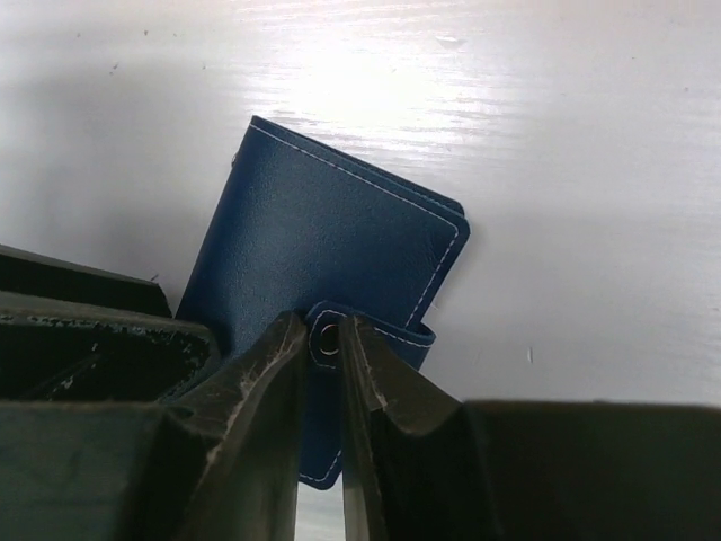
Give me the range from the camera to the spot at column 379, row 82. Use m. 0.159
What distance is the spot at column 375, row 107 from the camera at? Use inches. 6.3
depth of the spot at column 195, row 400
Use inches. 3.1
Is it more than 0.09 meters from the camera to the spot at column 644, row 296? Yes
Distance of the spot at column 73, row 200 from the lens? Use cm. 18.4
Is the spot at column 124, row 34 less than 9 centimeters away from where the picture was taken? No
